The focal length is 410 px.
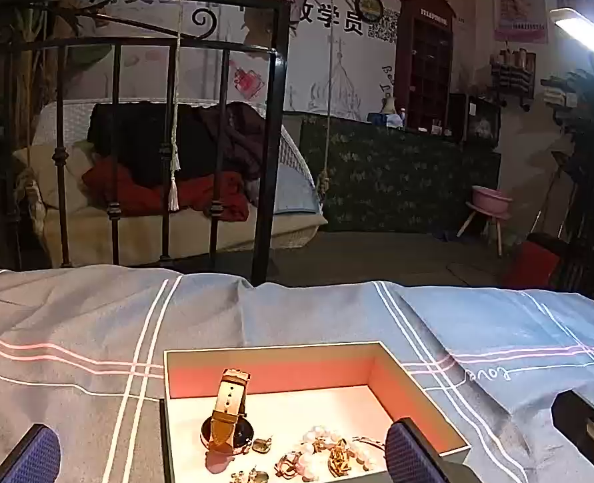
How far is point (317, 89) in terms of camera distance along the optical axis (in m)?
2.775

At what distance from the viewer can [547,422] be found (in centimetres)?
32.8

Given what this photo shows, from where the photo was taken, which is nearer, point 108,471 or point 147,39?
point 108,471

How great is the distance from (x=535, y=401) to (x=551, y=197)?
2967mm

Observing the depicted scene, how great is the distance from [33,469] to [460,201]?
3296 millimetres

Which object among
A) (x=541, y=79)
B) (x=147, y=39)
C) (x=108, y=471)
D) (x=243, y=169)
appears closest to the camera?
(x=108, y=471)

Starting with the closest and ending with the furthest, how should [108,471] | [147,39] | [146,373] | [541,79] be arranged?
[108,471] < [146,373] < [147,39] < [541,79]

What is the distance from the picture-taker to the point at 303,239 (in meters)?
1.640

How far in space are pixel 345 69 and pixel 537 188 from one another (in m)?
1.728

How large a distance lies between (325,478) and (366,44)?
3.117 m

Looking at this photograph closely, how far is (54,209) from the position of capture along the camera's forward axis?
1.274m

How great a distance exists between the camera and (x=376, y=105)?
3.015m

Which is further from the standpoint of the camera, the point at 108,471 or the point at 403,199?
the point at 403,199

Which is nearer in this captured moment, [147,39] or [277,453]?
[277,453]

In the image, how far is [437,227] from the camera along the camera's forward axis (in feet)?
9.875

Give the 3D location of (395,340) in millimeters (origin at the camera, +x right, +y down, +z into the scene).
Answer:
(119, 113, 466)

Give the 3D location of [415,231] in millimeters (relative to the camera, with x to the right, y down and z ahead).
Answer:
(876, -95, 2937)

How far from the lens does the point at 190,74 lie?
2.394 m

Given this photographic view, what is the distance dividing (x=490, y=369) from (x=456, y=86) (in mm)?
3398

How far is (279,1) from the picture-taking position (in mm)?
810

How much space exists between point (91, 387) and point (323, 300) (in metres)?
0.318

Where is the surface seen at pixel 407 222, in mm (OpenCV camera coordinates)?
(792, -152, 2880)

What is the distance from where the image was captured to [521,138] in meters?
2.996
